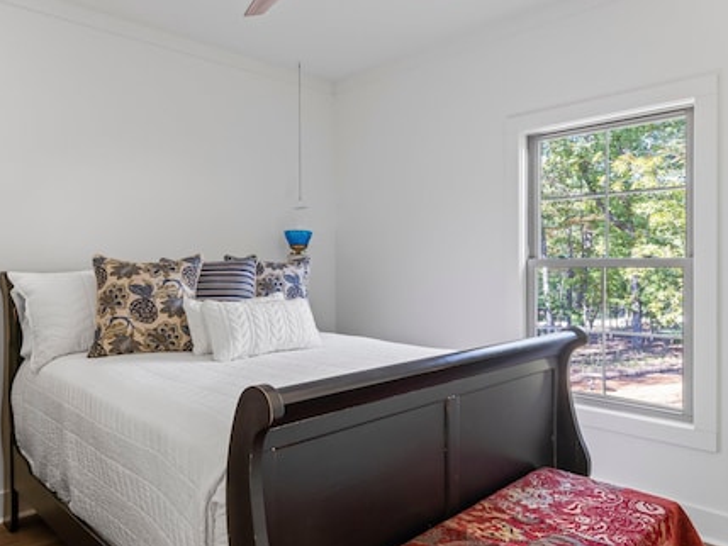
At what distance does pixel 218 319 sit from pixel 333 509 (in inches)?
46.6

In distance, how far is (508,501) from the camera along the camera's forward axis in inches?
71.4

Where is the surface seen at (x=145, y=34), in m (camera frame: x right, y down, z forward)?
(-1.26, -1.37, 3.14)

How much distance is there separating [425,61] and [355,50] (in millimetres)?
453

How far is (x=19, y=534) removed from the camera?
252 centimetres

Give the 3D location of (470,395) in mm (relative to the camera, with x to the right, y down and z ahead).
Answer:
(351, 408, 1906)

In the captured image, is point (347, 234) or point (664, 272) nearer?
point (664, 272)

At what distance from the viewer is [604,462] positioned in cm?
298

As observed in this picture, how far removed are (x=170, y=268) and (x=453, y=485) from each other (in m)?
1.65

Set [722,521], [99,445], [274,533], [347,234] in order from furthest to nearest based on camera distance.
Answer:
[347,234]
[722,521]
[99,445]
[274,533]

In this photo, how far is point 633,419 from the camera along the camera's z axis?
9.46ft

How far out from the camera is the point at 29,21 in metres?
2.71

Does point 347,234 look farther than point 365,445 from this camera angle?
Yes

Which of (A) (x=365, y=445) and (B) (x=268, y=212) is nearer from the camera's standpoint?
(A) (x=365, y=445)

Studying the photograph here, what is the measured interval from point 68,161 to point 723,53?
10.3 ft

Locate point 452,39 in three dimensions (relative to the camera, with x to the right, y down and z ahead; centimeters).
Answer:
(53, -142, 345)

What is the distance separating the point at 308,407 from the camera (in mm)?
1387

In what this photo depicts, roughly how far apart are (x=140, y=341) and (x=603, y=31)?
2708 millimetres

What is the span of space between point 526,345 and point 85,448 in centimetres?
163

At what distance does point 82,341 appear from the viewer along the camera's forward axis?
251cm

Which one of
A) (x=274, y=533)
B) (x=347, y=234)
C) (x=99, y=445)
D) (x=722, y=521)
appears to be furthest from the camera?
(x=347, y=234)

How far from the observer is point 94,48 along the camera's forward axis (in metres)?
2.94

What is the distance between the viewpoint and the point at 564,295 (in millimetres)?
3225
